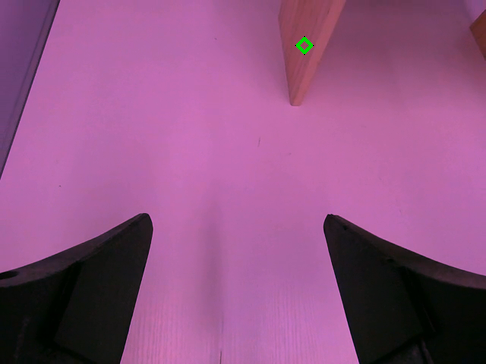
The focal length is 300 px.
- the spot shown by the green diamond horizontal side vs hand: right
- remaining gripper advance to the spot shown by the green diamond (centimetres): 33
